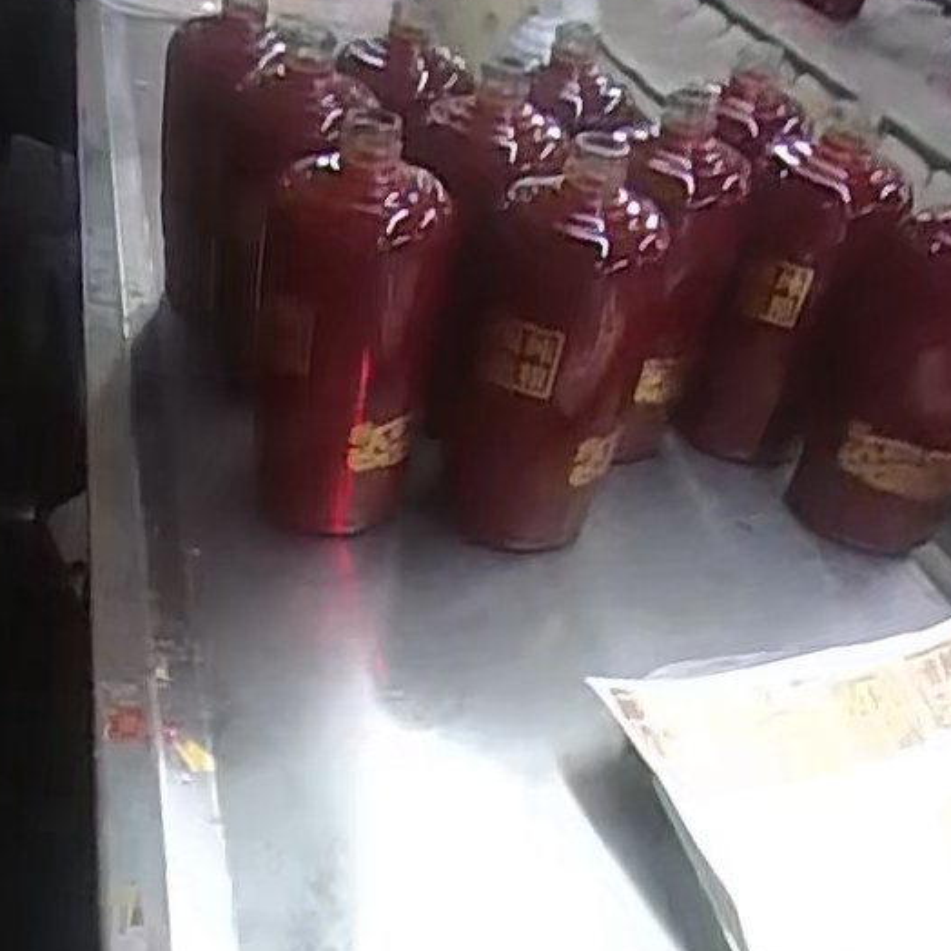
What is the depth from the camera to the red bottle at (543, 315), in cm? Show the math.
Edges: (609, 135), (501, 551)
Physical size across the line of sight ≈ 20.3 cm
Size in pixels = sqrt((609 - 501)^2 + (551 - 135)^2) = 430 px
Focal length ≈ 1190 px
Depth = focal length * physical size / size in pixels = 1190 * 20.3 / 430 = 56.2 cm
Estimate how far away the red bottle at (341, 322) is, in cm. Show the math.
Edges: (381, 112), (307, 533)
Physical size across the line of sight ≈ 19.8 cm
Size in pixels = sqrt((381 - 307)^2 + (533 - 112)^2) = 427 px
Depth = focal length * physical size / size in pixels = 1190 * 19.8 / 427 = 55.2 cm
